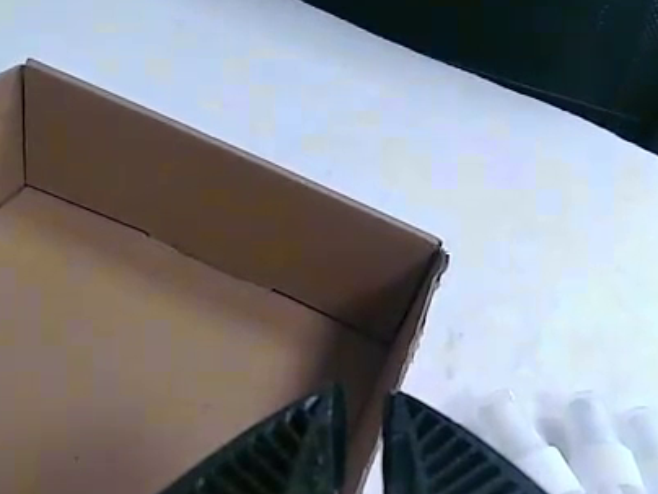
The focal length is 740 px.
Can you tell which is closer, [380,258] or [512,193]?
[380,258]

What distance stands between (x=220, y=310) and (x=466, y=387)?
9.3 cm

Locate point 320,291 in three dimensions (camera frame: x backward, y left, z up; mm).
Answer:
(-257, 3, -15)

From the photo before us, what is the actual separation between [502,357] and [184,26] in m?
0.265

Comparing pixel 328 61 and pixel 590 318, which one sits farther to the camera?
pixel 328 61

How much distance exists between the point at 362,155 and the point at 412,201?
0.129ft

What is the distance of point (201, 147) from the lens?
0.239 meters

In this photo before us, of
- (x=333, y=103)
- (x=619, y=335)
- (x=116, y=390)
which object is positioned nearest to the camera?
(x=116, y=390)

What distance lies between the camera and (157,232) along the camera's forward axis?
0.270 metres

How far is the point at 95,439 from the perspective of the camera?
21.5 cm

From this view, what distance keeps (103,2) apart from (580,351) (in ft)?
1.035

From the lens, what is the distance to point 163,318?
25.1cm

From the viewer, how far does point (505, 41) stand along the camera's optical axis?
1.845ft

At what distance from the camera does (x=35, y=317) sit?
9.44 inches

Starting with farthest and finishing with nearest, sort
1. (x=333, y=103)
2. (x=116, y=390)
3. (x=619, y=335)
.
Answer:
1. (x=333, y=103)
2. (x=619, y=335)
3. (x=116, y=390)

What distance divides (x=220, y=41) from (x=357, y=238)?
228 mm

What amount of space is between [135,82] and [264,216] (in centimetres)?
16.2

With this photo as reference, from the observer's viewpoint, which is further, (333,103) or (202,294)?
(333,103)

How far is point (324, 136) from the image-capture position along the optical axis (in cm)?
37.5

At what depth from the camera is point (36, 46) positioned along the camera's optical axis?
0.376 metres

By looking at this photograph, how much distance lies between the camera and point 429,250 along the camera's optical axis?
0.227 m

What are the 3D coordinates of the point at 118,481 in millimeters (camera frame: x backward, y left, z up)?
(-208, 59, -66)

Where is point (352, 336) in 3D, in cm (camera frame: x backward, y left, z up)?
(-26.2, -0.8, -3.2)
